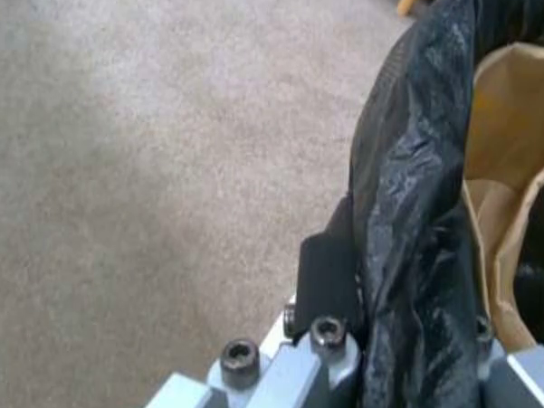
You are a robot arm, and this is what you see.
Between pixel [158, 235] and pixel [6, 300], the nearer to the camera turns out to be pixel [6, 300].
Between pixel [485, 153] and pixel [161, 200], the nearer to the camera turns out to be pixel [485, 153].
Between pixel [412, 231] and pixel [92, 97], the nearer to the camera turns out to be pixel [412, 231].
In this image, the depth of pixel [278, 128] is roughly 80.4 cm.
